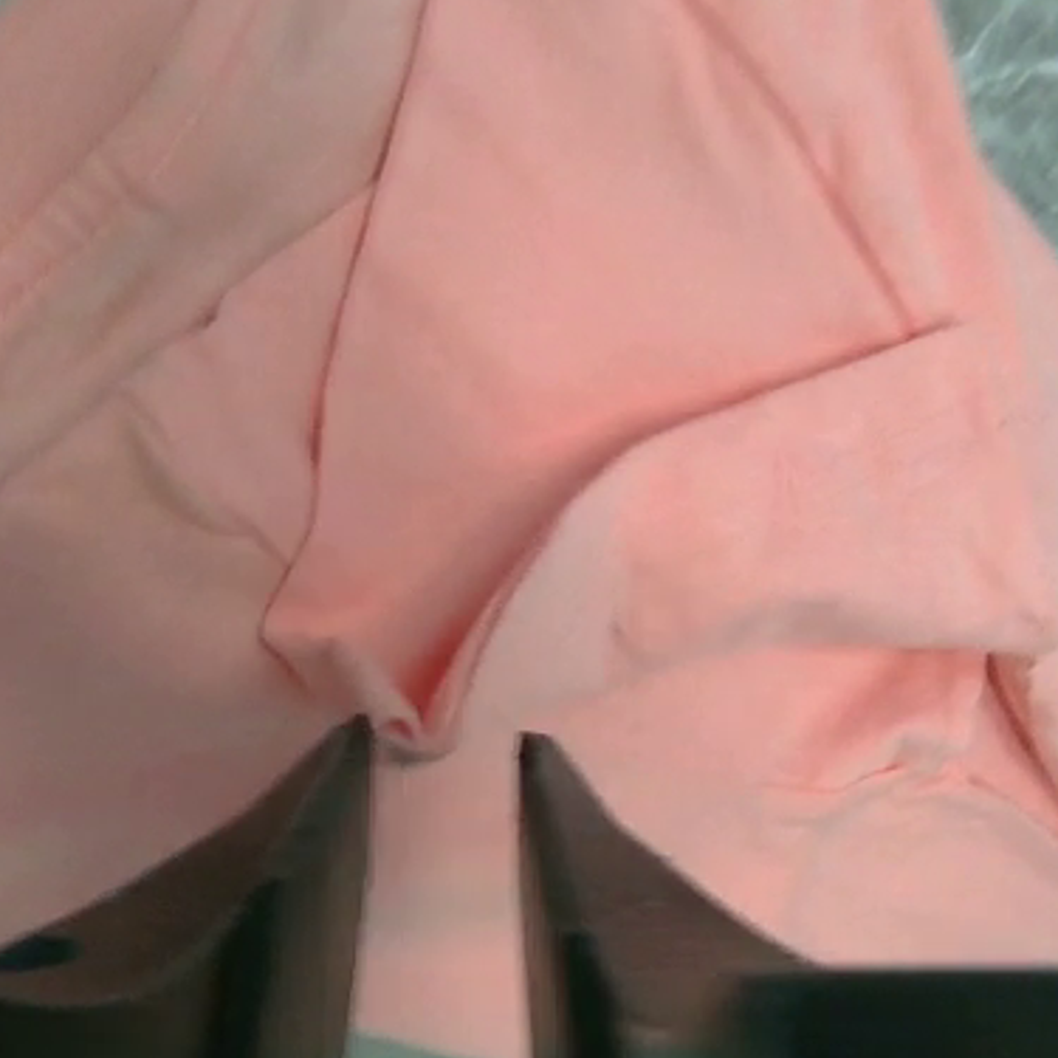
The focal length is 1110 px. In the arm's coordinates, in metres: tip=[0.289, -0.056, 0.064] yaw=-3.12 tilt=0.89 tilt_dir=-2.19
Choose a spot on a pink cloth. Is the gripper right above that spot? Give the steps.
Pink cloth: at (475, 339)
Where the gripper would land: (295, 681)
Gap right in the image ≈ 0.036 m
Gap up in the image ≈ 0.056 m
Image right, in the arm's axes = (cos(yaw), sin(yaw)) = (cos(-3.12), sin(-3.12)) = (-1.000, -0.022)
Image up, in the arm's axes = (-sin(yaw), cos(yaw)) = (0.022, -1.000)
Move = gap right × image right + gap up × image up = 0.036 × (-1.000, -0.022) + 0.056 × (0.022, -1.000) = (-0.035, -0.057) m
Target = tip + move = (0.289, -0.056) + (-0.035, -0.057) = (0.254, -0.113) m
Distance to move = √((-0.035)² + (-0.057)²) = 0.067 m
Lined up (within 0.02 m)? 0.067 ≥ 0.02, so no
